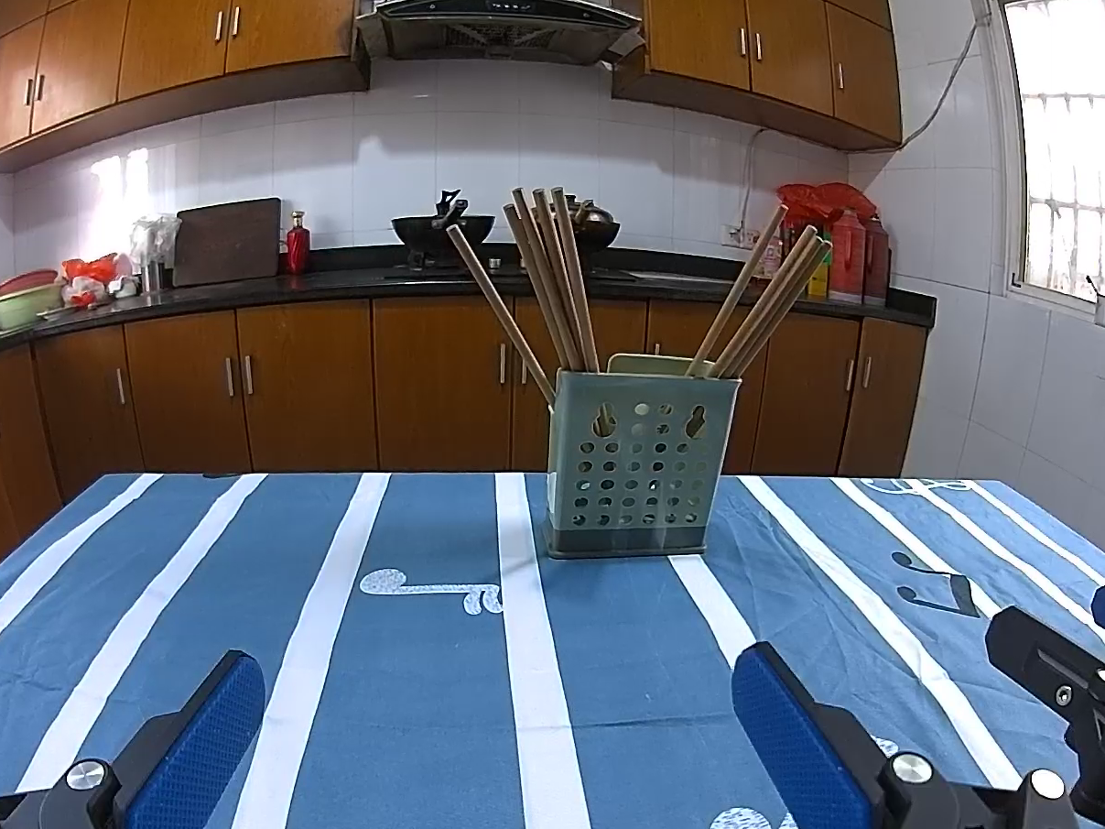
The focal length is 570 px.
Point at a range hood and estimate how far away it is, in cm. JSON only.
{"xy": [503, 8], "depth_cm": 119.0}
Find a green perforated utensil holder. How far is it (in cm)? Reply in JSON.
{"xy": [640, 434], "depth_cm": 38.3}
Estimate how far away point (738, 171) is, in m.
1.826
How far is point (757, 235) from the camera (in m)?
1.931
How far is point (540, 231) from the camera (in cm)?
30.1
